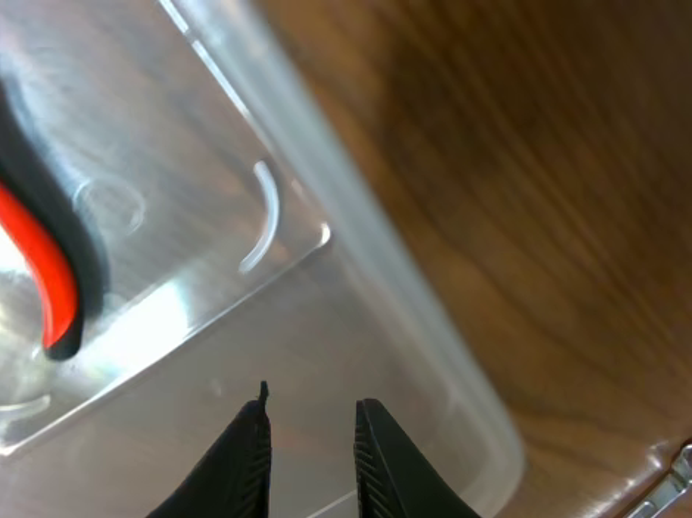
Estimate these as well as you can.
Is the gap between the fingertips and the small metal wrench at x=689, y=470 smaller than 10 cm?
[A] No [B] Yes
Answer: [A] No
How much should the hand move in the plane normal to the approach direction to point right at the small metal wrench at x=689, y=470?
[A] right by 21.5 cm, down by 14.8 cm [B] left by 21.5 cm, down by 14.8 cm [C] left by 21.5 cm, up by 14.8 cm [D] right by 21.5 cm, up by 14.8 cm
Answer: [A] right by 21.5 cm, down by 14.8 cm
